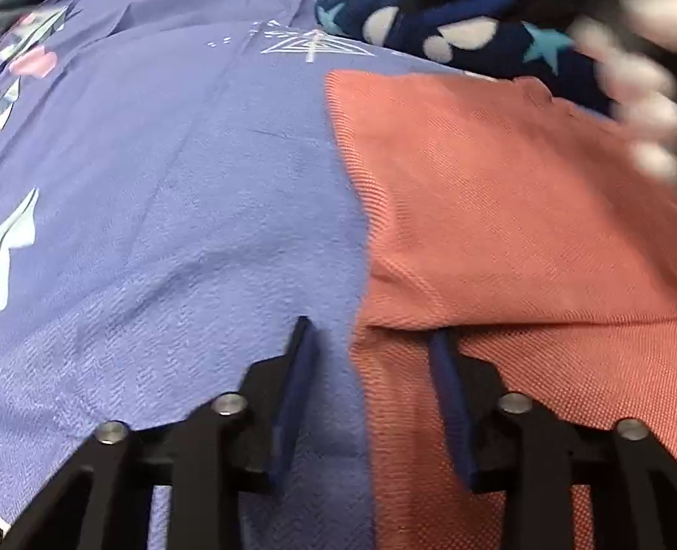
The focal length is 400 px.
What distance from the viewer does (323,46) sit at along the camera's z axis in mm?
274

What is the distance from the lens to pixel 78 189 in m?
0.218

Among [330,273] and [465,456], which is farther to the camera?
[330,273]

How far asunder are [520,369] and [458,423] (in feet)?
0.159

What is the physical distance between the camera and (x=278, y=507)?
0.308 ft

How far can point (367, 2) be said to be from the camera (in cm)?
33.0

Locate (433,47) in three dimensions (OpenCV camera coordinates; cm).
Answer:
(8.8, -21.3, 32.7)

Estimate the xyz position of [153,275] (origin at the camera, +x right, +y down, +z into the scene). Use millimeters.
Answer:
(-68, 2, 137)

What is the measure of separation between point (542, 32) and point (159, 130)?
1.082 ft

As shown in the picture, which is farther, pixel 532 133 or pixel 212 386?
pixel 532 133

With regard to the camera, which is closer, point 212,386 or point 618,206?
point 212,386

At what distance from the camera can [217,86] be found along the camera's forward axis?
234 millimetres

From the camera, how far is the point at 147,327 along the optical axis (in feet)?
0.414

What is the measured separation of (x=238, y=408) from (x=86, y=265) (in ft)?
0.397

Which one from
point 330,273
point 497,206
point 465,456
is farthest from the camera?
point 497,206

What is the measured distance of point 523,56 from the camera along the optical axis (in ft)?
0.980

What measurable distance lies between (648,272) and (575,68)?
243mm

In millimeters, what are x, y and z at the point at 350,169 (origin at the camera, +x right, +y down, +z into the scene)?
(5, -44, 162)

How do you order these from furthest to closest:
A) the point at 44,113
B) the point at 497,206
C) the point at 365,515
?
1. the point at 44,113
2. the point at 497,206
3. the point at 365,515

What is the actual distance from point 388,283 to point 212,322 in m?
0.059

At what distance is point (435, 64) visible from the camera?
11.12 inches

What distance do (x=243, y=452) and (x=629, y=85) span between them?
162 millimetres

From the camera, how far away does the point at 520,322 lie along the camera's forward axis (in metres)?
0.126
